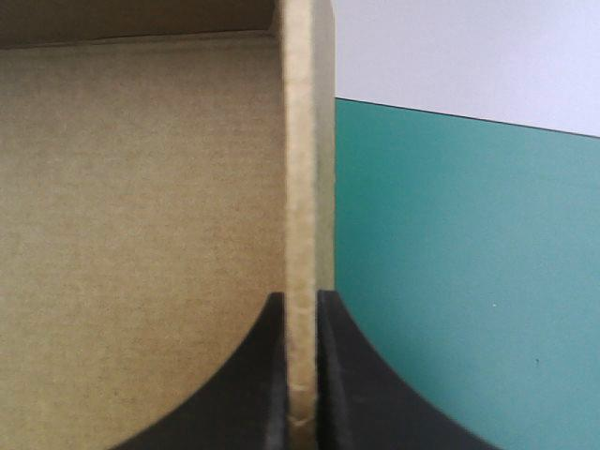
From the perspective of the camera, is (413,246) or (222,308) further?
(413,246)

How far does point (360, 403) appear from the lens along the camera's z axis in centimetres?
7.2

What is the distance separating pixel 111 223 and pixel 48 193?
27 millimetres

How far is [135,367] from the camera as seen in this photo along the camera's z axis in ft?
0.595

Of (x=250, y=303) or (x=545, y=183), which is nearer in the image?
(x=250, y=303)

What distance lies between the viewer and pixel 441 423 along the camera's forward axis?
6.6 cm

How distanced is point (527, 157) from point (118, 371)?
0.396m

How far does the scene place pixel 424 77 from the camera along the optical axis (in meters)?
0.501

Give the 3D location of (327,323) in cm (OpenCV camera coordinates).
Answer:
(0.6, 2.6, 9.9)

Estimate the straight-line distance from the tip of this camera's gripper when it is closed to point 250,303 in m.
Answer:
0.062

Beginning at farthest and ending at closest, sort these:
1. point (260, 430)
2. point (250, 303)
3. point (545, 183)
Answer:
point (545, 183), point (250, 303), point (260, 430)

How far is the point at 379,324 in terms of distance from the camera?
40.7cm

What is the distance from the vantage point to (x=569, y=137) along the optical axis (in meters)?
0.430

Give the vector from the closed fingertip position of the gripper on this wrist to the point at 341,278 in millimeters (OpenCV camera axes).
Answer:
(39, 39, 316)

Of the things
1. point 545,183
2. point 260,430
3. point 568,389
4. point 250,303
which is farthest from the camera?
point 545,183

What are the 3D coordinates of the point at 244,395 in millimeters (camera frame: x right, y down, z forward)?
(-9, 30, 73)

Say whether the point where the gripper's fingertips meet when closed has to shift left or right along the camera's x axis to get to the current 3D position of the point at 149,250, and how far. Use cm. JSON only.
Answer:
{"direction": "left", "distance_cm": 6.0}

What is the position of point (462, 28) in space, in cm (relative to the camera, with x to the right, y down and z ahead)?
(18.0, -19.3, 51.5)

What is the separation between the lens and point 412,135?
19.09 inches

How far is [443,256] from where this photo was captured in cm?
41.8

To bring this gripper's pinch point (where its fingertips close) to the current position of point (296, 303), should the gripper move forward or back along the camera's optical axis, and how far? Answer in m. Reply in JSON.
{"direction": "back", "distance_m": 0.035}

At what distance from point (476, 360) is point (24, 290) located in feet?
1.062

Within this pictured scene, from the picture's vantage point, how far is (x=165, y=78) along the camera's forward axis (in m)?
0.180

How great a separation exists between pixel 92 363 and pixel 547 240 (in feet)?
1.194

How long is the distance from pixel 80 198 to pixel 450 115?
39.3 cm

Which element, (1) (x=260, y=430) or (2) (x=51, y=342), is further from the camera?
(2) (x=51, y=342)

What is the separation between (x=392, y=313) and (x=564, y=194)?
0.184m
